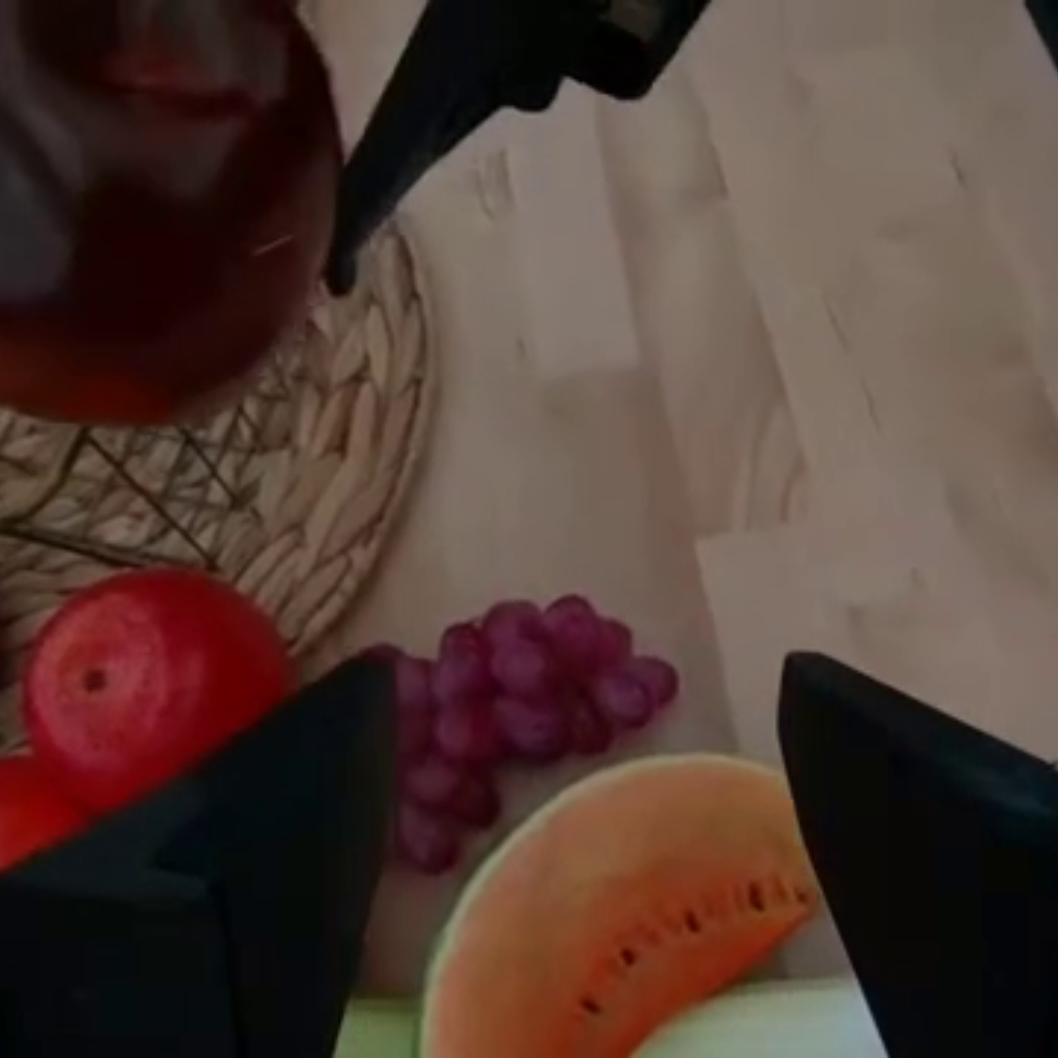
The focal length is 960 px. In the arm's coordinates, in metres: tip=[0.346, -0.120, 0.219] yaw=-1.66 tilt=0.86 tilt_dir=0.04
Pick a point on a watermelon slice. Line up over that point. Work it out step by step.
Watermelon slice: pixel (645, 891)
Spot straight below the gripper: (648, 912)
Offset right in the image ≈ -0.001 m
Offset up in the image ≈ 0.006 m
Image right, in the arm's axes = (cos(yaw), sin(yaw)) = (cos(-1.66), sin(-1.66)) = (-0.089, -0.996)
Image up, in the arm's axes = (-sin(yaw), cos(yaw)) = (0.996, -0.089)
Move = offset right × image right + offset up × image up = -0.001 × (-0.089, -0.996) + 0.006 × (0.996, -0.089) = (0.006, 0.000) m
Target = tip + move = (0.346, -0.120) + (0.006, 0.000) = (0.352, -0.120) m
Distance to move = √(0.006² + 0.000²) = 0.006 m
Lined up already (within 0.02 m)? 0.006 < 0.02, so yes
